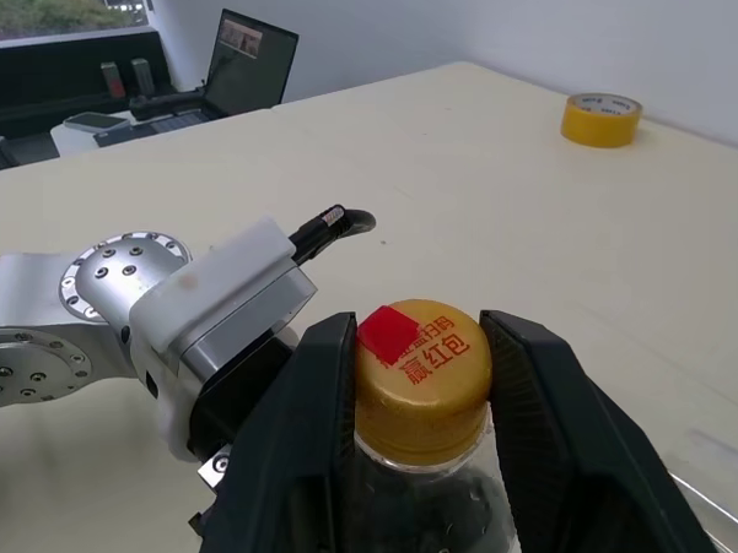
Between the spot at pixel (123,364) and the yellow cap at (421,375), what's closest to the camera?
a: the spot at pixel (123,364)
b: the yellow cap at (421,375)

b

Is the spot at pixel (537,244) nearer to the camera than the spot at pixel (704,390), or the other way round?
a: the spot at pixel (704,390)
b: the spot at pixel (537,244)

a

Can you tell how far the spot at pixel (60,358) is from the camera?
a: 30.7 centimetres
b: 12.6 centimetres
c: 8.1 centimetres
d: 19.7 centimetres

d

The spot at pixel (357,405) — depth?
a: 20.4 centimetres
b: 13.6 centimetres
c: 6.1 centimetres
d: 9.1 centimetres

d

